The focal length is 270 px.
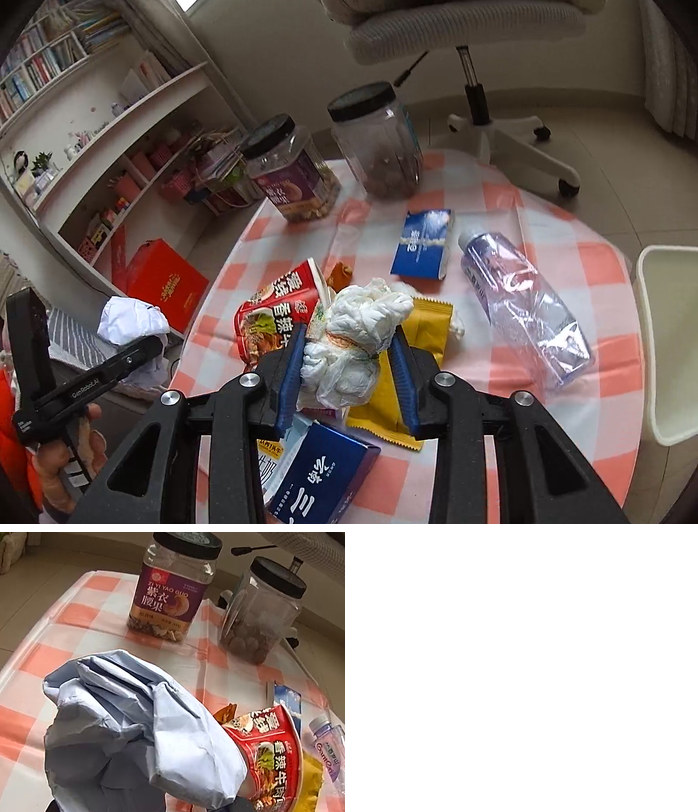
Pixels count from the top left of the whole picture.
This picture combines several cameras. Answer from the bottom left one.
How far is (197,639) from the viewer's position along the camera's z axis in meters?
0.439

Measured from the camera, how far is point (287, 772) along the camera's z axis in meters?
0.208

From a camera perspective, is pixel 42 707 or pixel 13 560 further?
pixel 13 560

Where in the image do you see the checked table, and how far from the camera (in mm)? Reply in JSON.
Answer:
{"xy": [17, 752], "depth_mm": 229}

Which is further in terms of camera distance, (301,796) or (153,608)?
(153,608)

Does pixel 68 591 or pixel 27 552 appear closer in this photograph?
pixel 68 591

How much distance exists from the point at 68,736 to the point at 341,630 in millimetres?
1613

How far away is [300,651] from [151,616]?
36.77 inches

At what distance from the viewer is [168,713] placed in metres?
0.085

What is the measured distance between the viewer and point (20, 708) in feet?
0.868

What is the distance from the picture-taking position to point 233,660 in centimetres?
43.0

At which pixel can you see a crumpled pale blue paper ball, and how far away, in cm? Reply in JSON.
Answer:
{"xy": [131, 752], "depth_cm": 8.4}

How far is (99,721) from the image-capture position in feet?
0.254

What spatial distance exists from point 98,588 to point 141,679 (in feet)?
1.413

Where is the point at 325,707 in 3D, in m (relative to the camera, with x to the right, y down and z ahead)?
(0.276, 0.054, 0.424)

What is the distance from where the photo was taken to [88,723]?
0.078 metres

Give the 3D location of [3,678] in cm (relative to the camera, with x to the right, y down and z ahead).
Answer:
(-20.6, 0.2, 28.3)

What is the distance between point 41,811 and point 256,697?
322mm

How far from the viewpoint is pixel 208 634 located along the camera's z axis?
0.457 m
